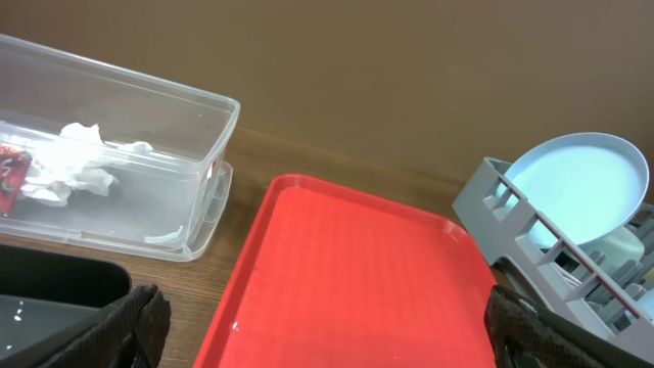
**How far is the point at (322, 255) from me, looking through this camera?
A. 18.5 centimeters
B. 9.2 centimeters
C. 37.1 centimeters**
C

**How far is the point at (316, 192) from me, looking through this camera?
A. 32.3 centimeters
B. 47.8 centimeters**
B

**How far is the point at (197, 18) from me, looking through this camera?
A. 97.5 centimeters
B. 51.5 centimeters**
B

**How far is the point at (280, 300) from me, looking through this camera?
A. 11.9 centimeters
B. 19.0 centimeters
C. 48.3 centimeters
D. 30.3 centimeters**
D

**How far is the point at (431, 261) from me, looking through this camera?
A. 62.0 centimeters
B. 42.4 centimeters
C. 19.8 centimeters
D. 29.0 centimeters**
B

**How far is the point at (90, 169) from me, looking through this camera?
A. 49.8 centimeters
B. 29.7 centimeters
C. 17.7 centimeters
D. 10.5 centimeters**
B

